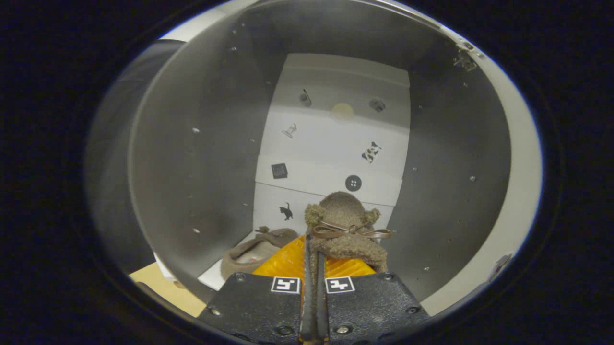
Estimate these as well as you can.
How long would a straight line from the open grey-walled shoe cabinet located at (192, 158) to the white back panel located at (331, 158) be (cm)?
27.1 centimeters
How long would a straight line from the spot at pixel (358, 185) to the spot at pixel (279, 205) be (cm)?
19.4 centimeters
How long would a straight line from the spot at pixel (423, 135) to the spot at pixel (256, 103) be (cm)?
36.1 centimeters
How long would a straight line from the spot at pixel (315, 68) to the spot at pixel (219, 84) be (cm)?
27.1 centimeters
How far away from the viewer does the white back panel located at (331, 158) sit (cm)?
33.6 centimeters
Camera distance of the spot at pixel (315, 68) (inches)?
12.5 inches
